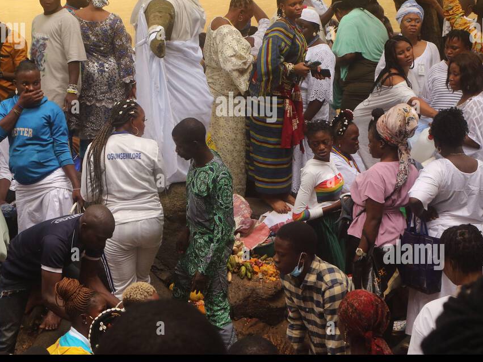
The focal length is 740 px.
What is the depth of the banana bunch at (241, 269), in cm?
520.7
